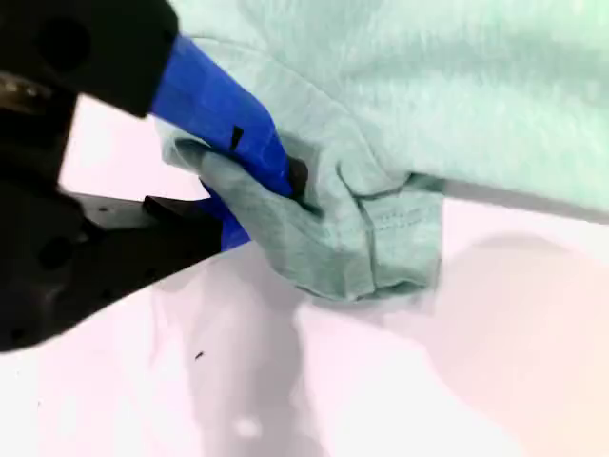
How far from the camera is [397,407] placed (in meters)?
0.098

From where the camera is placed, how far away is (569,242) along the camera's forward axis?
79 mm

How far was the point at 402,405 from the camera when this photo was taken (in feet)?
0.319

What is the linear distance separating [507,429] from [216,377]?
0.292 feet

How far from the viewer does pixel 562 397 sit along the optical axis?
0.078m

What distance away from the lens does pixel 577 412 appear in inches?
3.02

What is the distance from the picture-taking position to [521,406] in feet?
0.268

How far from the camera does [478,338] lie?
87 mm

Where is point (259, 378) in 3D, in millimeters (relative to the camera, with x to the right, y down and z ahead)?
(-20, 52, 124)

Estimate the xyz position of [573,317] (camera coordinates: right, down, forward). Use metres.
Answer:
(0.046, 0.020, 0.078)

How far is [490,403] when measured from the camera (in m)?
0.085

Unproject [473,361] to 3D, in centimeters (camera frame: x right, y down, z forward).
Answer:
(3.1, 3.3, 8.7)

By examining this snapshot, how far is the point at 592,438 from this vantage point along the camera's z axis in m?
0.075

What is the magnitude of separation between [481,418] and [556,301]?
3.1 centimetres

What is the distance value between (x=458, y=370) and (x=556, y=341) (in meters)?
0.021
